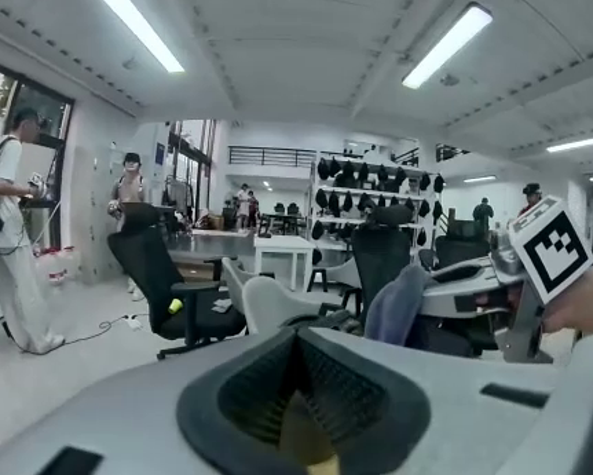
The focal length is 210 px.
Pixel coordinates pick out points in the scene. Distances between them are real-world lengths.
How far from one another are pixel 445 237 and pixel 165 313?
6.824 ft

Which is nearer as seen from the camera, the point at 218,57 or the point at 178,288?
the point at 178,288

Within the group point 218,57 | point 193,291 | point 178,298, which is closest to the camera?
point 193,291

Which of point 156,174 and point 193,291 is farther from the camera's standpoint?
point 156,174

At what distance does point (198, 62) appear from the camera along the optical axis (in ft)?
6.42

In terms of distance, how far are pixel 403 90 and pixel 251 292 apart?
3306mm

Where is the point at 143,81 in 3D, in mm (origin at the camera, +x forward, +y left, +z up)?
(2227, 2305, 2315)

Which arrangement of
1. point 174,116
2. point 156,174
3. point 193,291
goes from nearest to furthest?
point 193,291 → point 174,116 → point 156,174

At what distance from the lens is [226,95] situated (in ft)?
8.46

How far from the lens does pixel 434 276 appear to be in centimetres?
24.1

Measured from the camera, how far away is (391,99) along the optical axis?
2.71 metres

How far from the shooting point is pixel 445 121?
3064 millimetres

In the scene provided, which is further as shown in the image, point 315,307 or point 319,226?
point 319,226

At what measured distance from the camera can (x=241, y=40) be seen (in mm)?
1691

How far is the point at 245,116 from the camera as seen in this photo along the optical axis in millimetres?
3250

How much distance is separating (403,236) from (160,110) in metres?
4.34

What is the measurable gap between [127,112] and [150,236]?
11.042ft

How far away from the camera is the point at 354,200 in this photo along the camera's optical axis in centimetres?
286.5

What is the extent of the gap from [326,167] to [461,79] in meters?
2.21

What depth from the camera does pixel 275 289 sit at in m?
0.99

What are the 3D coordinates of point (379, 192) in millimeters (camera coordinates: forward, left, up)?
(2834, -1191, 650)

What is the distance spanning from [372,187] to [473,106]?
7.286 feet

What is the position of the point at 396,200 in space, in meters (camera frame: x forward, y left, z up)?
(2.846, -1.475, 0.538)
